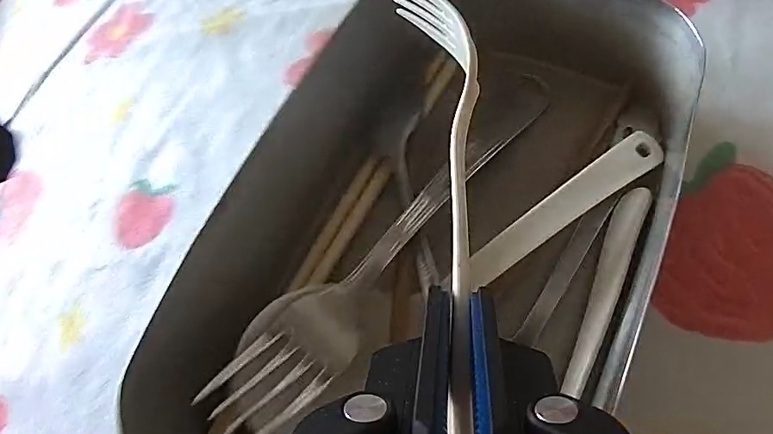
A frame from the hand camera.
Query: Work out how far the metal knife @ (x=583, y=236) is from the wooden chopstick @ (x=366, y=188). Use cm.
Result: 8.3
